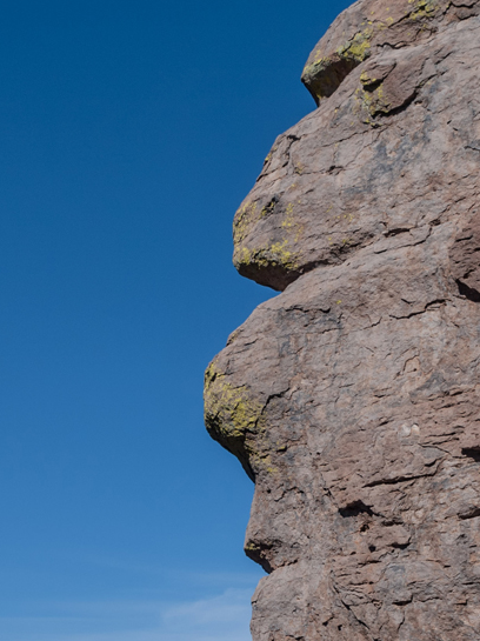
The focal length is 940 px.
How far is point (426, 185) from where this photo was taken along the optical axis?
8162mm

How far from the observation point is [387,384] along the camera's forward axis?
7687 mm

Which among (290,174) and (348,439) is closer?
(348,439)

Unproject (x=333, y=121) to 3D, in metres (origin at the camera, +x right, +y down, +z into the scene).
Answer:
(0.90, -1.90, 9.23)

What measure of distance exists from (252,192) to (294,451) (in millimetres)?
2971

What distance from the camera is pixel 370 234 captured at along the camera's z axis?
27.7 feet

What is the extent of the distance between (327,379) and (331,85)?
11.4ft

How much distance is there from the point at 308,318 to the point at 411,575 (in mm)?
2498

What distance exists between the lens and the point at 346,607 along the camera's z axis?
7.42 meters

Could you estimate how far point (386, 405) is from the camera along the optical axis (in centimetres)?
762

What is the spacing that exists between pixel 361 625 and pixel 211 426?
2.53 meters

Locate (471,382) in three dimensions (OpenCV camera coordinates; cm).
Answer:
(180, 49, 725)

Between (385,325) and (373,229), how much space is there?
987 millimetres

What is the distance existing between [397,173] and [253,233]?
1.68m

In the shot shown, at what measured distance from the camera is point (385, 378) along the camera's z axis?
773 cm

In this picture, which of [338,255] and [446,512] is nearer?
[446,512]

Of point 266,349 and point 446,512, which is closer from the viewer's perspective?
point 446,512

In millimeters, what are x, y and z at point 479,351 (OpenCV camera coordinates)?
(1875, 246, 7332)

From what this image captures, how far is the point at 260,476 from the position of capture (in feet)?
28.2

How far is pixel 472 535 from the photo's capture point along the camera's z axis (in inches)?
272

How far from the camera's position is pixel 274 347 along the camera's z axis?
858cm
